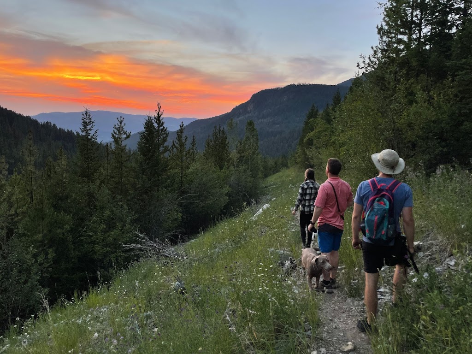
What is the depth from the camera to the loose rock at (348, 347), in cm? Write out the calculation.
Edges: (341, 352), (354, 343)
Physical span across the line of sight: about 17.4 cm
Apparent span = sqrt((354 - 341)^2 + (352 - 343)^2) = 16 px
Focal length: about 270 px
Distance from the camera = focal length * physical span / apparent span = 270 * 17.4 / 16 = 293.6 cm
